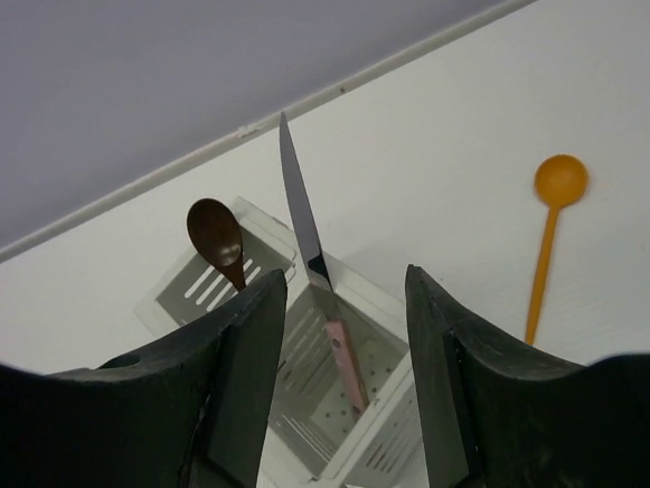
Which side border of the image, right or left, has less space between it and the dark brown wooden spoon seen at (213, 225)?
left

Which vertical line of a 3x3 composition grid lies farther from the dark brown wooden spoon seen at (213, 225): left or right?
right

